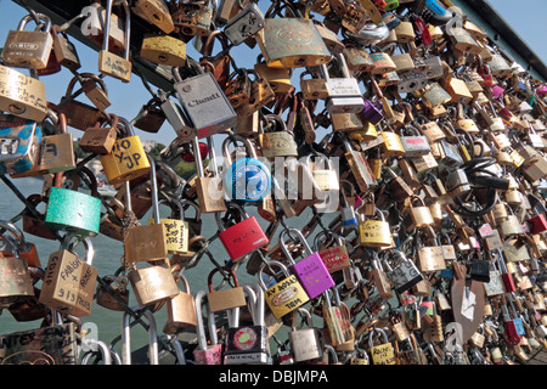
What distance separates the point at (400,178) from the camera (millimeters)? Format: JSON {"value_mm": 944}
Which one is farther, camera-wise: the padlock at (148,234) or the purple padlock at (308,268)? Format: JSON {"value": "purple padlock"}
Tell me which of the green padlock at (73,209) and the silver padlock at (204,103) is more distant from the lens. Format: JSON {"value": "silver padlock"}
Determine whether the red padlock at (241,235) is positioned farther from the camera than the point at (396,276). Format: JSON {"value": false}
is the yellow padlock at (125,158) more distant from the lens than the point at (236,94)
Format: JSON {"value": false}
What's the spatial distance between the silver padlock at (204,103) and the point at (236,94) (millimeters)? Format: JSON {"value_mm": 59}
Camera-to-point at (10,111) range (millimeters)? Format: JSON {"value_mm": 508}
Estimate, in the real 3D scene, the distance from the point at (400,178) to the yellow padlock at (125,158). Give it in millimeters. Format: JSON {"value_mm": 501}
